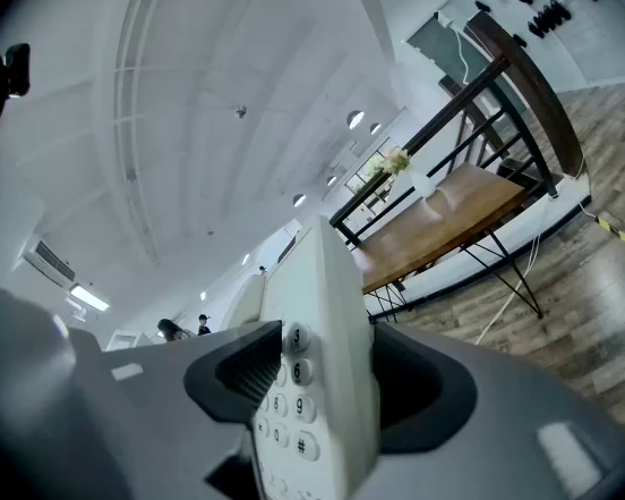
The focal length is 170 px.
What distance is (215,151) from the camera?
10.098ft

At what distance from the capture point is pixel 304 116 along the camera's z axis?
3811 millimetres

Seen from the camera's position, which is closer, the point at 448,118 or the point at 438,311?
the point at 448,118

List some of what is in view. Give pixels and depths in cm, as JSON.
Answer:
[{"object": "keypad", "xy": [288, 391], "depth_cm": 8.9}]

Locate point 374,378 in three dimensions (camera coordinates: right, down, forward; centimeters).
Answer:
(3.0, 6.7, 7.4)

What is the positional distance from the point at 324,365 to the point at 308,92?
491.6 centimetres

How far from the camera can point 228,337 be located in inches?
2.79

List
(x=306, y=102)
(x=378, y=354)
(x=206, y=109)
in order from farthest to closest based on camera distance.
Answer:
(x=306, y=102) > (x=206, y=109) > (x=378, y=354)

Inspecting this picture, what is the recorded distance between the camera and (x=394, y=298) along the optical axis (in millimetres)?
1334

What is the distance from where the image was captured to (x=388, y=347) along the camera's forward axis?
0.224 ft

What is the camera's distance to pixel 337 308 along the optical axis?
0.301 feet

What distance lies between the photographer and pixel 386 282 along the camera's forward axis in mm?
682

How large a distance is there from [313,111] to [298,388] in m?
5.295

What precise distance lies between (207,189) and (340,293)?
468.0cm

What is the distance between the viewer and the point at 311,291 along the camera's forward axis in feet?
0.333

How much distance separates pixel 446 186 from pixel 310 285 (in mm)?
1031

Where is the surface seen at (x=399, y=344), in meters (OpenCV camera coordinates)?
(0.037, 0.041, 0.064)

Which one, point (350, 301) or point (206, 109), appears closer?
point (350, 301)
